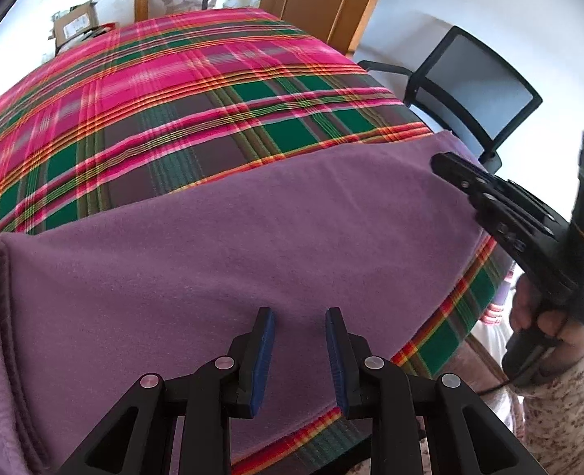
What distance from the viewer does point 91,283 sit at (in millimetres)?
105

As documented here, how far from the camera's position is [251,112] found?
209 millimetres

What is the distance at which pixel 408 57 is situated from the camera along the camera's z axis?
0.826m

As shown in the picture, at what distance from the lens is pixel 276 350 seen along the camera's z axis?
11.9cm

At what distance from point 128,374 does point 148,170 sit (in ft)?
0.451

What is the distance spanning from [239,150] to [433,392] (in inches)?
7.55

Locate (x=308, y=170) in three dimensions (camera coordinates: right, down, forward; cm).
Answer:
(1.1, -4.7, 17.4)

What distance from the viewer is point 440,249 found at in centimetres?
17.2

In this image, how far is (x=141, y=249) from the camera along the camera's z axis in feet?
0.402

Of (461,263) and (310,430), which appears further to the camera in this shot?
(461,263)

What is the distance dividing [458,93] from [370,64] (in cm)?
36.0

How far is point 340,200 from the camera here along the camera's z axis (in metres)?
0.169

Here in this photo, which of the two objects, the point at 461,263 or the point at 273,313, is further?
the point at 461,263

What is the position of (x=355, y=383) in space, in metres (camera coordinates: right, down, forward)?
(0.020, 0.047, 0.069)

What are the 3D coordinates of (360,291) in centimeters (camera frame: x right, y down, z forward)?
(4.0, 3.2, 14.3)

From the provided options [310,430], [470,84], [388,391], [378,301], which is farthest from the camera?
[470,84]

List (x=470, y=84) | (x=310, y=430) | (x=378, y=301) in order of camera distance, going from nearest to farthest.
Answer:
(x=310, y=430) → (x=378, y=301) → (x=470, y=84)

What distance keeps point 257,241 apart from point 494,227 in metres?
0.140

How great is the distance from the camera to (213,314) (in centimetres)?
11.9

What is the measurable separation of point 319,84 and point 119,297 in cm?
29.0

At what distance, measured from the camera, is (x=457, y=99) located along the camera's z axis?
69.8cm

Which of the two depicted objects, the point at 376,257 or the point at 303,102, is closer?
the point at 376,257

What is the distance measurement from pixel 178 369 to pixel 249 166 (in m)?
0.141
